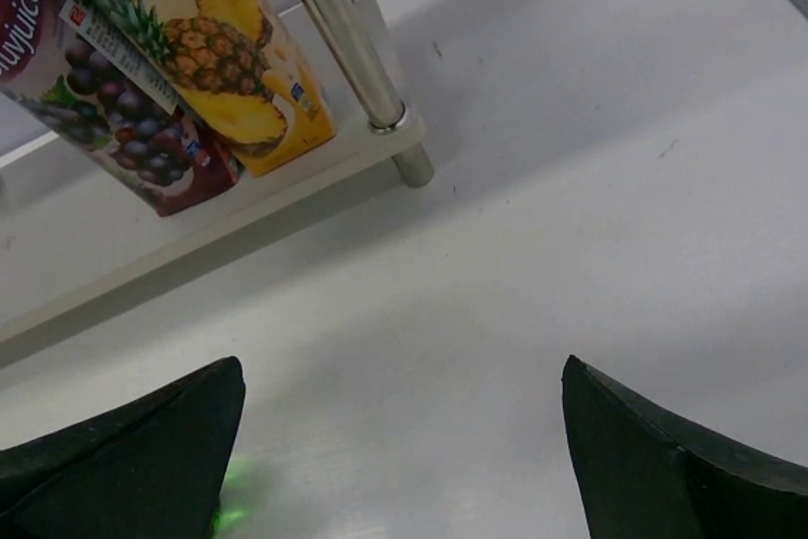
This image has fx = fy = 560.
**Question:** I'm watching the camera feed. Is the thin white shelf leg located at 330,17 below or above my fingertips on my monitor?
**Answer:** above

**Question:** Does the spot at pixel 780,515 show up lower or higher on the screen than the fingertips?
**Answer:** lower

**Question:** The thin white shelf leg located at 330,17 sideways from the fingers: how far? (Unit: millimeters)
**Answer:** 46 millimeters to the left

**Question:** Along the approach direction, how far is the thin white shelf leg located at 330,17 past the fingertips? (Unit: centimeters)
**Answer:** 23.7 centimeters

